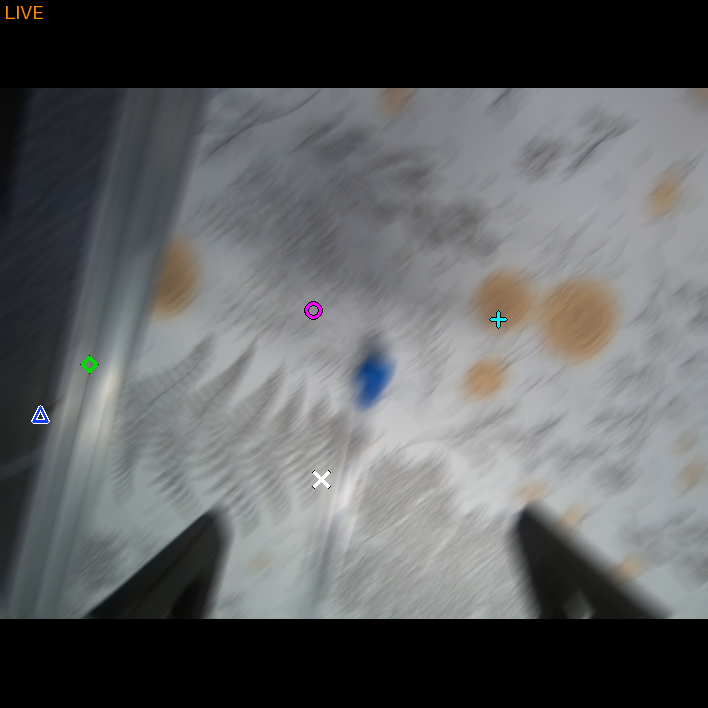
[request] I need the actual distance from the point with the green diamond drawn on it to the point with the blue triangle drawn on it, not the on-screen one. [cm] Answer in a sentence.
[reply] The real-world distance between the point with the green diamond drawn on it and the point with the blue triangle drawn on it is approximately 4.3 cm.
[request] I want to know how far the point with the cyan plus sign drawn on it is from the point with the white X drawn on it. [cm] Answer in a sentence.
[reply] The point with the cyan plus sign drawn on it and the point with the white X drawn on it are 12.5 cm apart.
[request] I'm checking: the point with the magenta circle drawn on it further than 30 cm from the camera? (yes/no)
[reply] No
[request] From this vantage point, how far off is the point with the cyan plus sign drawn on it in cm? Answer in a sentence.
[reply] The point with the cyan plus sign drawn on it appears at a camera distance of 15.1 cm.
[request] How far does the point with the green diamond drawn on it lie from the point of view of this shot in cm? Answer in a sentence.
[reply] From the look of it, the point with the green diamond drawn on it is 20.3 cm from the camera.
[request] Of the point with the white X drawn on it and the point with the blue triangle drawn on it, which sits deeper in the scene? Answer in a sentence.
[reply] Of the point with the white X drawn on it and the point with the blue triangle drawn on it, the one sitting further away is the point with the blue triangle drawn on it.
